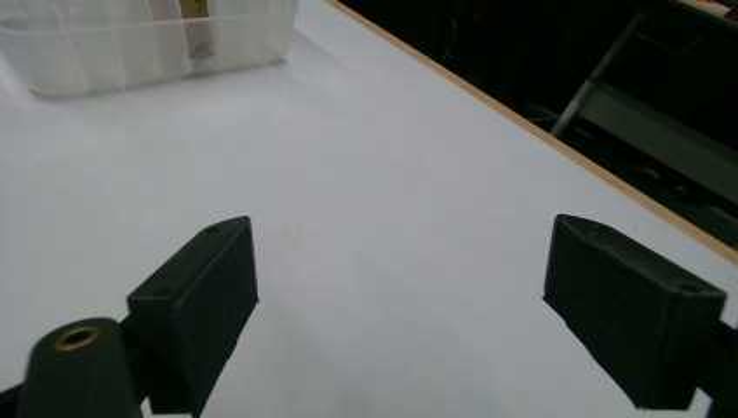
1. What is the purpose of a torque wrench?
A torque wrench is used to tighten fasteners to a specified torque.
2. Please determine how far apart the surface at (68, 283) and the tub at (140, 42) are. I need it in centimetres. Just the number.
18.0
3. Let me know the depth of the surface at (436, 96). I need it in centimetres. Just the number.
41.4
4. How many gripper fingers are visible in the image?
Two gripper fingers are visible.
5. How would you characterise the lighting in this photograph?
The lighting is rather dim, with the area beyond the table in deep shadow.
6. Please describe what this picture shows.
The picture shows two dark gripper fingers held open above a white tabletop, with a translucent plastic container near the far edge of the view.
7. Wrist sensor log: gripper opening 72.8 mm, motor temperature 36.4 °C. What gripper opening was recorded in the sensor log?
72.8 mm
8. From where this photo was taken, how far away is the tub at (140, 42), in centimetres? Just the number.
27.1
